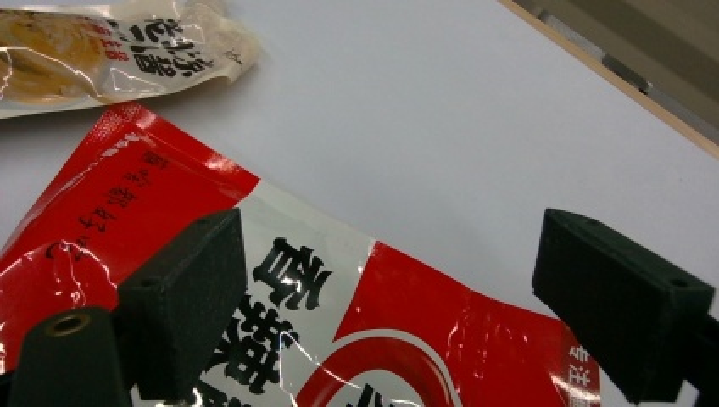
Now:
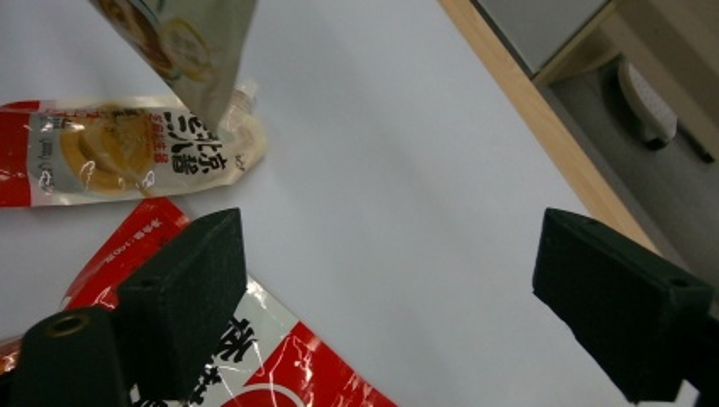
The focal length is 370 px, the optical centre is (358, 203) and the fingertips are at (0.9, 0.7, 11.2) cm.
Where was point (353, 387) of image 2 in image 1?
[469, 305]
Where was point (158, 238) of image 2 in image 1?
[141, 153]
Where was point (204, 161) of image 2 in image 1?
[182, 65]
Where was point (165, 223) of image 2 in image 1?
[146, 135]
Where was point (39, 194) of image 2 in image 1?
out of view
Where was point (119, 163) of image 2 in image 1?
[51, 58]
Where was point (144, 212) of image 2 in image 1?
[110, 128]
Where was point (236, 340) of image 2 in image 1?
[301, 275]
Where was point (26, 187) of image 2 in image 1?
out of view
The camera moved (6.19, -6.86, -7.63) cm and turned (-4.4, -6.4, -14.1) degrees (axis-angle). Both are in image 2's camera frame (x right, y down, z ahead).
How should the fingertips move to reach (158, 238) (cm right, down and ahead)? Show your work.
In image 1: (141, 153)
Lens distortion: small
Corrected for the turn = (141, 153) rotated by (4.4, 6.4, 14.1) degrees = (211, 83)
Parallax in y = 83 − 238 = -155 px
Pixels from centre = 83 − 203 = -120 px
Depth = (focal length × move down − pixels from centre × move ahead) ÷ parallax = (370 × (-6.86) − (-120) × (-7.63)) ÷ (-155) = (-2538.2 − 915.6) ÷ (-155) = -3453.8 ÷ (-155) = 22.3 cm
Right of the camera = (x − centre x) × depth ÷ focal length = (158 − 358) × 22.3 ÷ 370 = -12.1 cm
Down from the camera = (y − centre y) × depth ÷ focal length = (238 − 203) × 22.3 ÷ 370 = 2.1 cm
From the fingertips = (right, down, depth) − fingertips = (-12.1, 2.1, 22.3) − (0.9, 0.7, 11.2) = (-13.0, 1.4, 11.1) cm
Between the fingers? no
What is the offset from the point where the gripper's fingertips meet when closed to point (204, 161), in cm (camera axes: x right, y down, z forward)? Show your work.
In image 1: (182, 65)
Lens distortion: small
Corrected for the turn = (182, 65) rotated by (4.4, 6.4, 14.1) degrees = (266, 4)
Parallax in y = 4 − 161 = -157 px
Pixels from centre = 4 − 203 = -199 px
Depth = (focal length × move down − pixels from centre × move ahead) ÷ parallax = (370 × (-6.86) − (-199) × (-7.63)) ÷ (-157) = (-2538.2 − 1518.37) ÷ (-157) = -4056.57 ÷ (-157) = 25.8 cm
Right of the camera = (x − centre x) × depth ÷ focal length = (204 − 358) × 25.8 ÷ 370 = -10.7 cm
Down from the camera = (y − centre y) × depth ÷ focal length = (161 − 203) × 25.8 ÷ 370 = -2.9 cm
From the fingertips = (right, down, depth) − fingertips = (-10.7, -2.9, 25.8) − (0.9, 0.7, 11.2) = (-11.6, -3.6, 14.6) cm
Between the fingers? no
